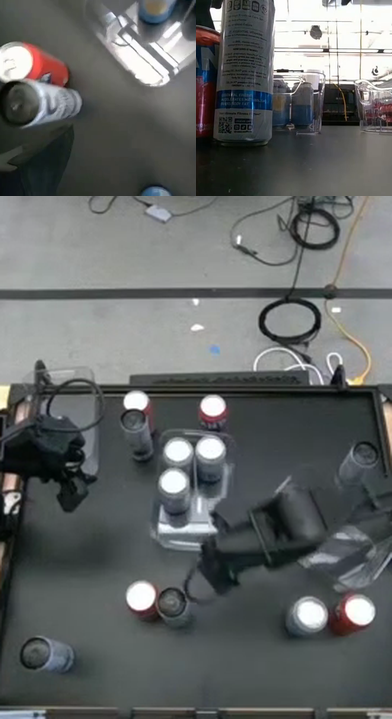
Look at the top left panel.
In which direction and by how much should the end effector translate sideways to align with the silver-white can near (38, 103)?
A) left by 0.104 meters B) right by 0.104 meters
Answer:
A
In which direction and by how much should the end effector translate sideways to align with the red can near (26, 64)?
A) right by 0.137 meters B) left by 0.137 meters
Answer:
B
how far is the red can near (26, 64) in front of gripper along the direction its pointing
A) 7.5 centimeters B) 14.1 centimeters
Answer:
B
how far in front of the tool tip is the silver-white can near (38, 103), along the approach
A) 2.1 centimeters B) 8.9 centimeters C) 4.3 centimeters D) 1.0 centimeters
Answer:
B
